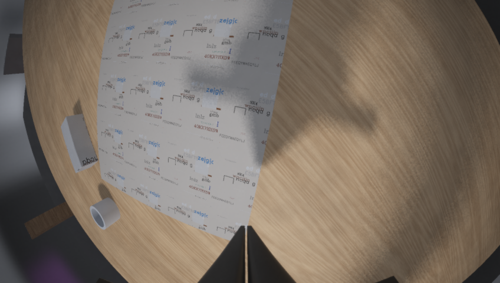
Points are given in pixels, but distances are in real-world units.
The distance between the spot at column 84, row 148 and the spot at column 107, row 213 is 0.091 m.
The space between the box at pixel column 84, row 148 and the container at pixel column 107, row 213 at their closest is 0.050 m.
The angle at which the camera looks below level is 71°.
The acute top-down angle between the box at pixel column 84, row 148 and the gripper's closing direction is 65°.
